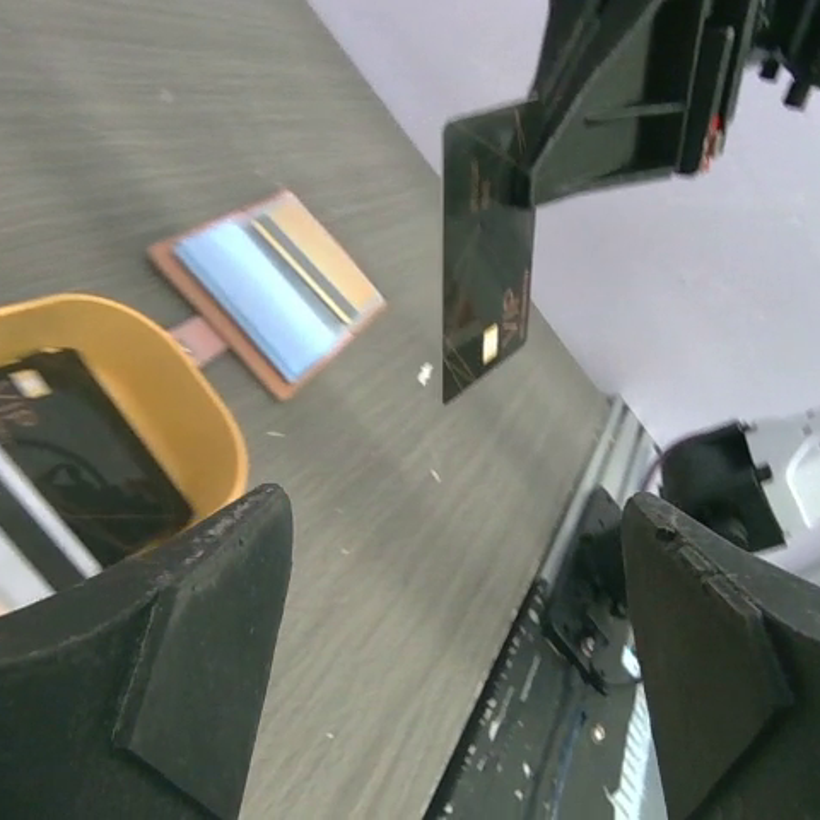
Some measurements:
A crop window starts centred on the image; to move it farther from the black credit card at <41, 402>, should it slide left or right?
right

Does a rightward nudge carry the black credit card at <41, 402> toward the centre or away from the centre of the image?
toward the centre

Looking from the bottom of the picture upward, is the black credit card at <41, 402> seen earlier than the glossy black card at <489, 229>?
yes

